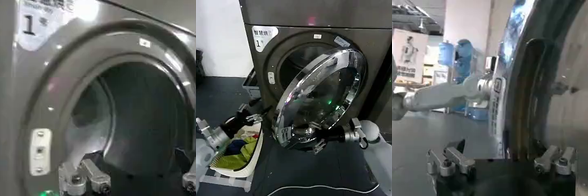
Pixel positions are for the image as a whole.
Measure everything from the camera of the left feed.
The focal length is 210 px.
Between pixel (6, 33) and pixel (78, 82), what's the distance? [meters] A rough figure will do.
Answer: 0.15 m
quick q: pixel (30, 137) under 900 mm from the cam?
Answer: yes
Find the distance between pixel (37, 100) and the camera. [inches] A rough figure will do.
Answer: 17 in
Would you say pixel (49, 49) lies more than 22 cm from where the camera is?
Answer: yes
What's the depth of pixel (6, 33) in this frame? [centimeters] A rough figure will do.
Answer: 40 cm
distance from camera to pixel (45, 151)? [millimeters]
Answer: 435 mm
